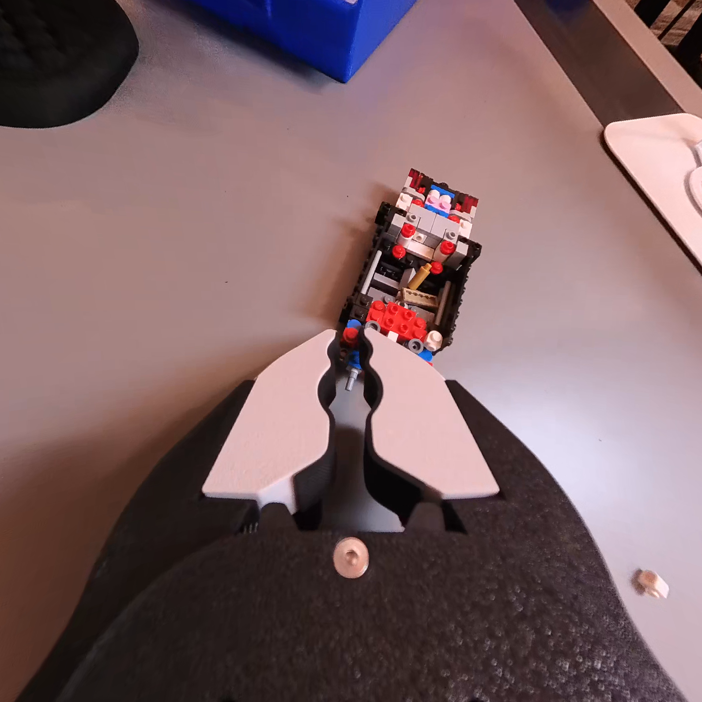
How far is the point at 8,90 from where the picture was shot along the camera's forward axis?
15.7 centimetres

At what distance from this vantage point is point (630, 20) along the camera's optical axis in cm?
37.5

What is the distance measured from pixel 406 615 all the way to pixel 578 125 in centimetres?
39.8

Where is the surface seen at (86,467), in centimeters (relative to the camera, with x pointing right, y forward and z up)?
(-11.1, 12.3, -4.9)

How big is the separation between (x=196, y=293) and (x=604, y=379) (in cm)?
25.0

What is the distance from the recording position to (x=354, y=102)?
0.751 feet

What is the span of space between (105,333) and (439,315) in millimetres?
169

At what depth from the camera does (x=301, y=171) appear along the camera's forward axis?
0.646 feet

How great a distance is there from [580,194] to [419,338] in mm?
219

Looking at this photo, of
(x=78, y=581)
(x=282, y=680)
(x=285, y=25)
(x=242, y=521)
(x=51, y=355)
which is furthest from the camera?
(x=285, y=25)

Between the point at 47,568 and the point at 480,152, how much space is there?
350mm

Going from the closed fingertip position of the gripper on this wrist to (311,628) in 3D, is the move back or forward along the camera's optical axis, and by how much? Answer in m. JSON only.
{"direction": "back", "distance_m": 0.102}

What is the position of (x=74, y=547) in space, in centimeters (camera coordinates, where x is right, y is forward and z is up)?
(-10.7, 11.4, -7.6)

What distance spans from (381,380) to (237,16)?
29.0cm

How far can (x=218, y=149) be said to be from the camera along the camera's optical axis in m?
0.190

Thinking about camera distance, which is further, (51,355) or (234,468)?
(51,355)

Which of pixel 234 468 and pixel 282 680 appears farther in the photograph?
pixel 234 468

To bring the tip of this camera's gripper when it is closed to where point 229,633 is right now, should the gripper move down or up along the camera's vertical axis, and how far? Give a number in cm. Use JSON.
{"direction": "down", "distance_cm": 4.8}

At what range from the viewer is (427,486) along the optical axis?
0.211ft

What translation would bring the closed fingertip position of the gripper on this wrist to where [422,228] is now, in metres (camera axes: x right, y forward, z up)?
(0.041, 0.022, 0.061)

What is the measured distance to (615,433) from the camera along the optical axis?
176 mm

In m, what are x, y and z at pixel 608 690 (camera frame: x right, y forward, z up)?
(0.032, 0.037, -0.043)

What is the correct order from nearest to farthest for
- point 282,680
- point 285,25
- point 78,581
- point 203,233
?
point 282,680
point 78,581
point 203,233
point 285,25

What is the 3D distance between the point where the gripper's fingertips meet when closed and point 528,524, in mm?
102

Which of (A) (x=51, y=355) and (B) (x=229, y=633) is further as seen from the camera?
(A) (x=51, y=355)

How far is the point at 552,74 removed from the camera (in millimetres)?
297

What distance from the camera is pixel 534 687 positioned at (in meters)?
0.037
